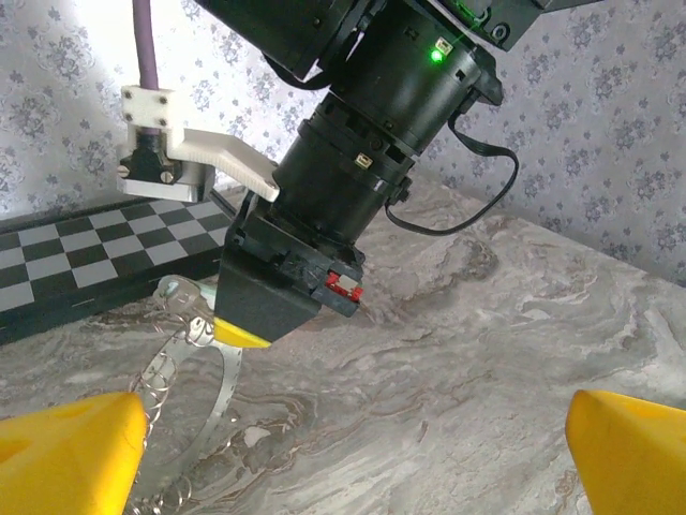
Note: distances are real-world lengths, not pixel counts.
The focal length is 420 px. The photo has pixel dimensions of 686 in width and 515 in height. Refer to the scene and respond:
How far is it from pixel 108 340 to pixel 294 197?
348 millimetres

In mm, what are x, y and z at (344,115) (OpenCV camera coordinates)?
(-2, -65, 191)

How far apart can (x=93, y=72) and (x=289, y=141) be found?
350 mm

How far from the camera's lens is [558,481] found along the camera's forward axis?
34.6 centimetres

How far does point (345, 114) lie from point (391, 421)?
29.1 cm

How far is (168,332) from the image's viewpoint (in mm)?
456

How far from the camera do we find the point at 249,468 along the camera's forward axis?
0.34 meters

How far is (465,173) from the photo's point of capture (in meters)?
0.88

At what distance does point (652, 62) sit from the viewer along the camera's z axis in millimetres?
600

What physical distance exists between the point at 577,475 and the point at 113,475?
0.39m

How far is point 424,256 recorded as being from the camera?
613 mm

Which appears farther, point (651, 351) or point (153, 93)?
point (651, 351)

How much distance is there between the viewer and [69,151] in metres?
0.56

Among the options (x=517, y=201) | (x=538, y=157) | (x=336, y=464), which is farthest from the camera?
(x=517, y=201)

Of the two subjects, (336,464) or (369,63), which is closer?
(369,63)

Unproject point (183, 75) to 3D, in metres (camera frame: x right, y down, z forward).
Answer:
(-0.247, -0.274, 0.627)

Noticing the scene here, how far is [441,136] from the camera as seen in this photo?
35.36 inches
